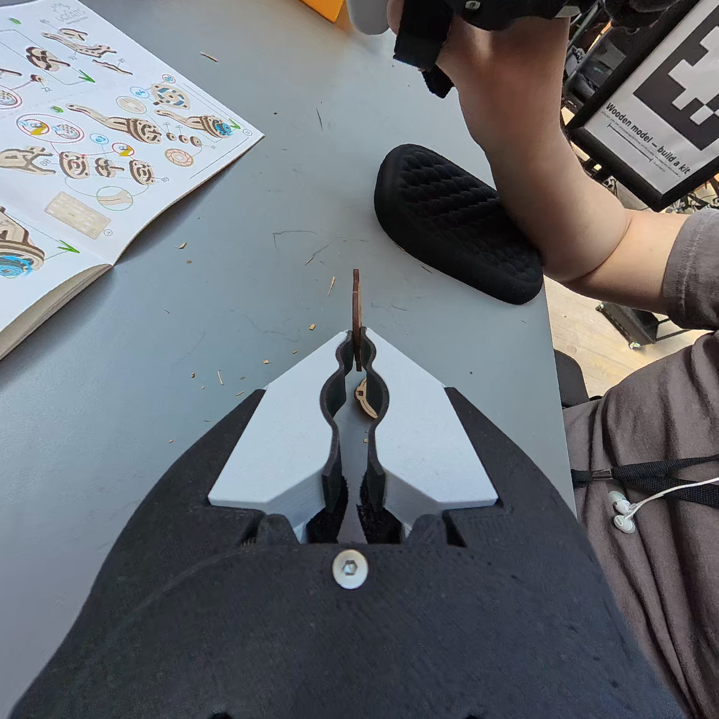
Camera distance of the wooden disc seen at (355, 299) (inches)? 5.7
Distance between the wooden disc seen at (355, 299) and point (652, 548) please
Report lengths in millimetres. 318
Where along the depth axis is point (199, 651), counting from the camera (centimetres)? 4.2
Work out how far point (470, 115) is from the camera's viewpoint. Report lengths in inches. 8.9
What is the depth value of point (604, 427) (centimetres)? 32.2
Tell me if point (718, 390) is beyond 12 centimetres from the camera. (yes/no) yes
